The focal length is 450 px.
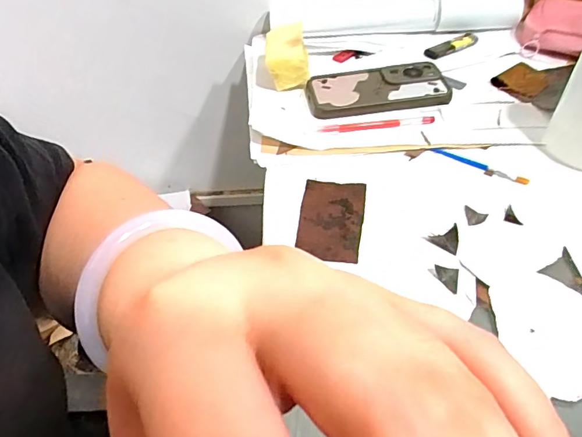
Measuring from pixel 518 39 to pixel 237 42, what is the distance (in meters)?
0.389

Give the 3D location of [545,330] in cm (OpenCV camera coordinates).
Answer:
(18.1, 7.9, 32.3)

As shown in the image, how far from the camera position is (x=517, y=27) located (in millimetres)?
620

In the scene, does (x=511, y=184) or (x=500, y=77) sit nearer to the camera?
(x=511, y=184)

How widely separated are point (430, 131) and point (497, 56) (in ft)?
0.641

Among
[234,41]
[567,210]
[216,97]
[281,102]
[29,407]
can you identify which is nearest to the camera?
[29,407]

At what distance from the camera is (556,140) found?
45.7cm

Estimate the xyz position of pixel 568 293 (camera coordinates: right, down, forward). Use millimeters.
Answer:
(212, 58, 347)

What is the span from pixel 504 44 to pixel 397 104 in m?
0.212

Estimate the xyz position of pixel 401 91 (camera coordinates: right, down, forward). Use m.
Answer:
(0.127, -0.145, 0.522)

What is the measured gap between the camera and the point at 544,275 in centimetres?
35.8

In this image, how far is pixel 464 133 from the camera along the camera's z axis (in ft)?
1.574

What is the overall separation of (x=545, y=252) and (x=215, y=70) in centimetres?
57.6

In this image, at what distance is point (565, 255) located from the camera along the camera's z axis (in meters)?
0.368

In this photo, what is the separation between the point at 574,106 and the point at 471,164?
0.375ft

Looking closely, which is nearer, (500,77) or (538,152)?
(538,152)

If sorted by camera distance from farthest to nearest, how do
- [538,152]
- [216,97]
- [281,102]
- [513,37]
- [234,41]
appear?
[216,97] > [234,41] > [513,37] > [281,102] > [538,152]

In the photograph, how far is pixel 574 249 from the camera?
14.74 inches

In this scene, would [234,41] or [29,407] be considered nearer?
[29,407]

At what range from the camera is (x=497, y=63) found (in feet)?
1.933

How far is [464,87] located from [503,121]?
0.085 metres

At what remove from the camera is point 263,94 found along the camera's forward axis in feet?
1.841
